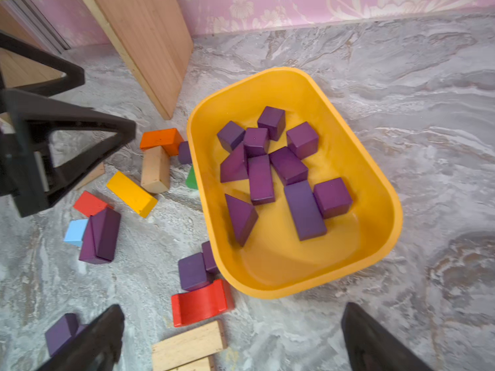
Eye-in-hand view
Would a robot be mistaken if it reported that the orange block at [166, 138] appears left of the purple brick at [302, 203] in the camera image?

no

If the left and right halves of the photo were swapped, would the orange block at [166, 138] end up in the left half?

no

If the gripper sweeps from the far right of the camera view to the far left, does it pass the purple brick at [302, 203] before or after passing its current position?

before

